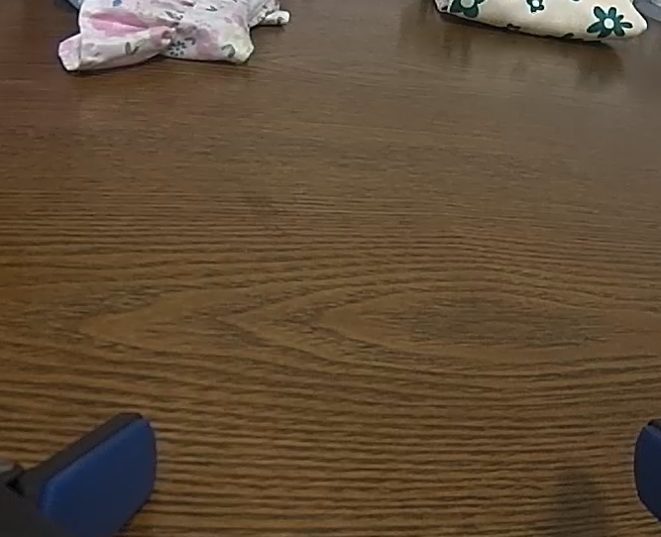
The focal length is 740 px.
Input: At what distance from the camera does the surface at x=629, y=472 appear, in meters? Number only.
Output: 0.168
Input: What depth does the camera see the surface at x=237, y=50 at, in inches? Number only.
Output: 14.3
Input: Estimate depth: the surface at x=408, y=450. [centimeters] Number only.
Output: 17.0
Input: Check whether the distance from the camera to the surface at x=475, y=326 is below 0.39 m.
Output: Yes.
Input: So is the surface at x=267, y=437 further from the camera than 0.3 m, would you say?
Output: No.
